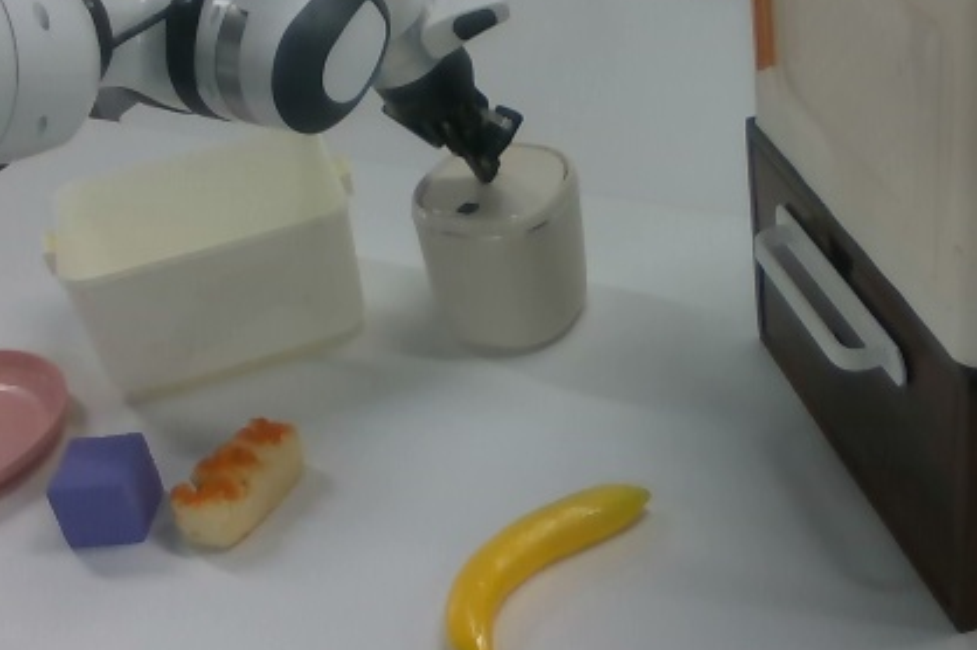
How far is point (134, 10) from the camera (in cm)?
91.9
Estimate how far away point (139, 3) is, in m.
0.922
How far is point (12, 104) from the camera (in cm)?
69.0
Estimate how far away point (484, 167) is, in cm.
117.6
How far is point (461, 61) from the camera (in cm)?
105.8
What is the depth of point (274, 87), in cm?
88.7
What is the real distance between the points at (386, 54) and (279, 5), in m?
0.121
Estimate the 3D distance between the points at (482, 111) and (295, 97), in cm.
22.6
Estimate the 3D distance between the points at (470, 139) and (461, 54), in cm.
9.1
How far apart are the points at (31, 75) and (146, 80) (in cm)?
24.6
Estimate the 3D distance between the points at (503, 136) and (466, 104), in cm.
3.9
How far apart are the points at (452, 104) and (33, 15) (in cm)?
41.2
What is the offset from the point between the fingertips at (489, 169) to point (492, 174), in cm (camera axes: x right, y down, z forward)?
0.3, 0.5, -1.5
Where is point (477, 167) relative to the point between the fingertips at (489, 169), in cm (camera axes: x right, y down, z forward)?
-0.9, 0.0, -2.6
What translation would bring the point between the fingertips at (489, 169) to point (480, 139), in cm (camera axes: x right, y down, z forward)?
-0.6, -2.2, -4.6
